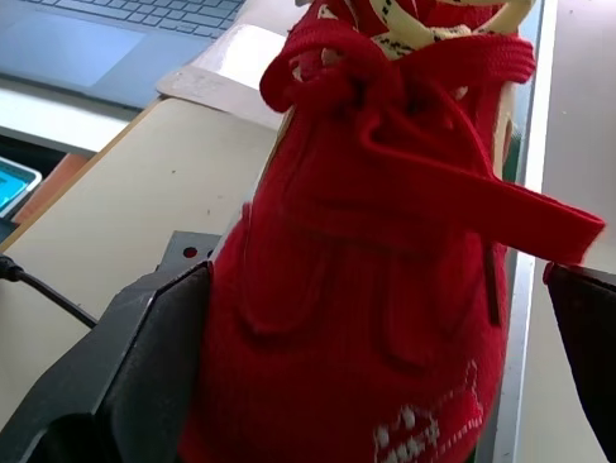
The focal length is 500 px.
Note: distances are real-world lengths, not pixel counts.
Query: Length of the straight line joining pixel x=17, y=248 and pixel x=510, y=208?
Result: 22.3 cm
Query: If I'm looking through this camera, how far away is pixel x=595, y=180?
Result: 27.0 cm
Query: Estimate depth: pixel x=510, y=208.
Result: 8.4 cm
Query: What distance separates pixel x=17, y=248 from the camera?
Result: 23.2 cm
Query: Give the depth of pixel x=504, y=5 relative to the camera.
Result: 9.4 cm
